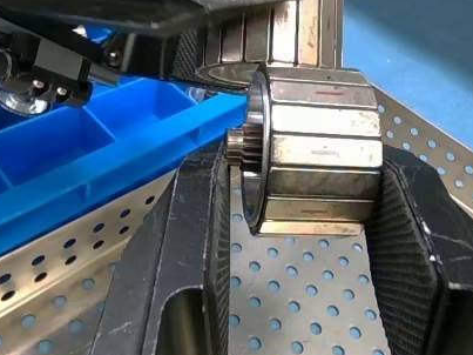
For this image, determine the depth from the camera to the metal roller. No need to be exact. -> ~0.08 metres
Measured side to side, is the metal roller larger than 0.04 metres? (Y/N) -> N
